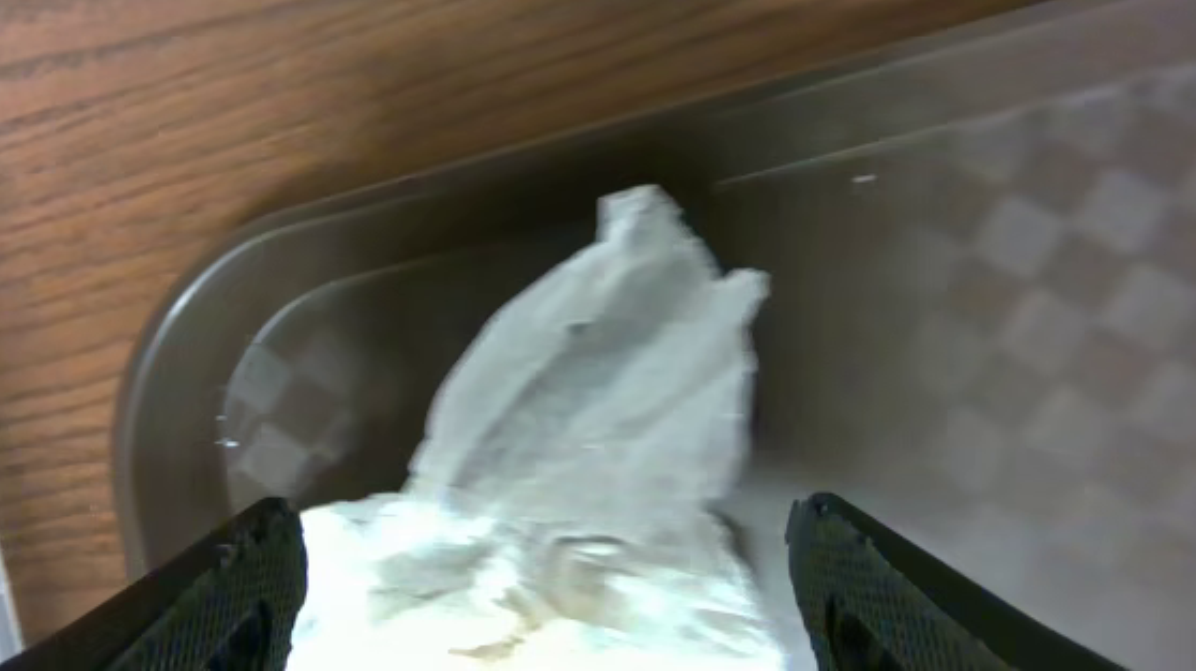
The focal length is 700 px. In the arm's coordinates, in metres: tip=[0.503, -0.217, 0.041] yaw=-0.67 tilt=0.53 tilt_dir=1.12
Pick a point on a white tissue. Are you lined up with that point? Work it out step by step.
White tissue: at (543, 560)
Where the gripper would land: (546, 505)
Gap right in the picture ≈ 0.000 m
Gap up in the picture ≈ -0.009 m
Picture right, in the arm's axes = (cos(yaw), sin(yaw)) = (cos(-0.67), sin(-0.67)) = (0.784, -0.621)
Picture up, in the arm's axes = (-sin(yaw), cos(yaw)) = (0.621, 0.784)
Move = gap right × picture right + gap up × picture up = 0.000 × (0.784, -0.621) + (-0.009) × (0.621, 0.784) = (-0.006, -0.007) m
Target = tip + move = (0.503, -0.217) + (-0.006, -0.007) = (0.497, -0.224) m
Length of the move = √((-0.006)² + (-0.007)²) = 0.009 m
Lined up (within 0.02 m)? 0.009 < 0.02, so yes
